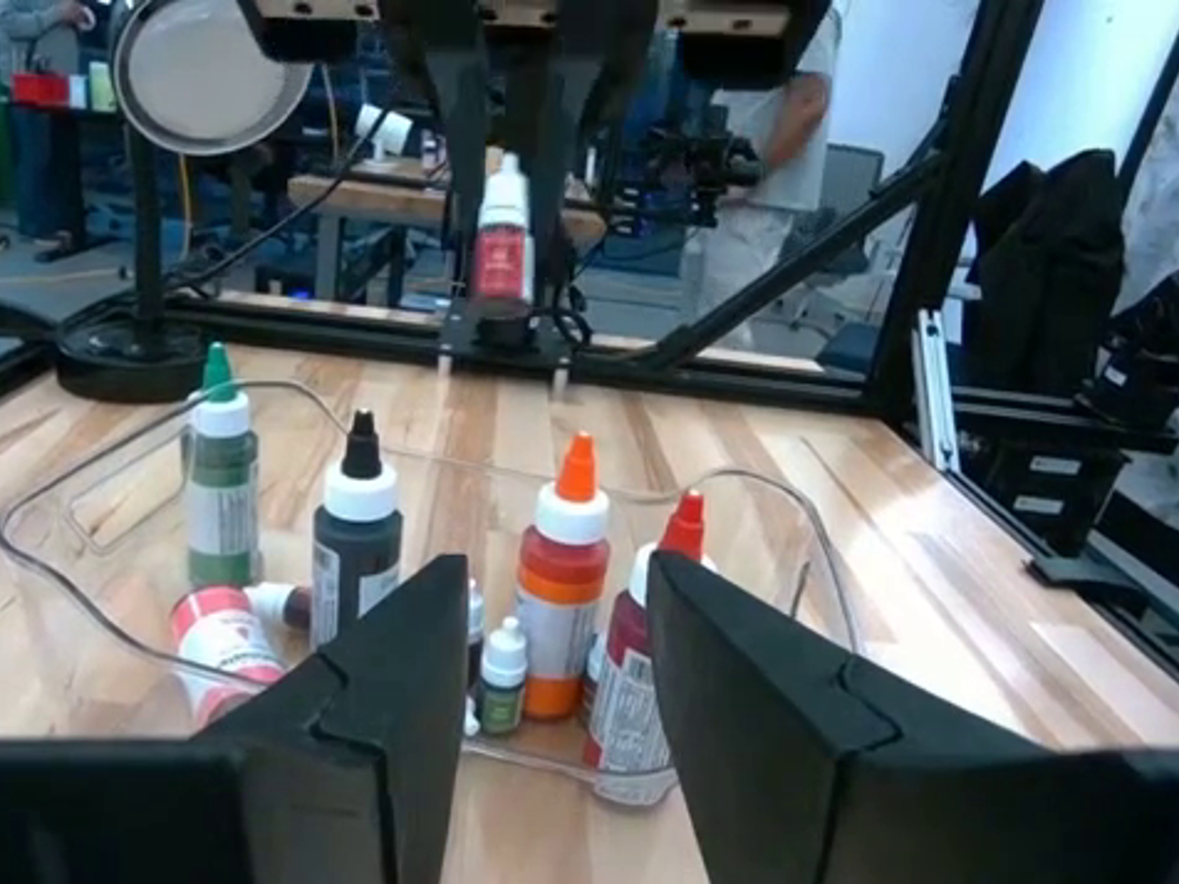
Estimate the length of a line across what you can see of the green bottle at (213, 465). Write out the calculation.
True span ≈ 3.1 cm
Opposite edges: (188, 466), (257, 464)
Apparent span = √((257 - 188)² + (466 - 464)²) = 69 px
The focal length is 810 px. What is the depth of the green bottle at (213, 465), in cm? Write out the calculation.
Distance from the camera = focal length × true span / apparent span = 810 × 3.1 / 69 = 36.4 cm
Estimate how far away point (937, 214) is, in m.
0.71
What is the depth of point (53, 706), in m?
0.31
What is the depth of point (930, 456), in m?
0.70
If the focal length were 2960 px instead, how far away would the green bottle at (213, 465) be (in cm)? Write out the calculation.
Distance from the camera = focal length × true span / apparent span = 2960 × 3.1 / 69 = 133.0 cm
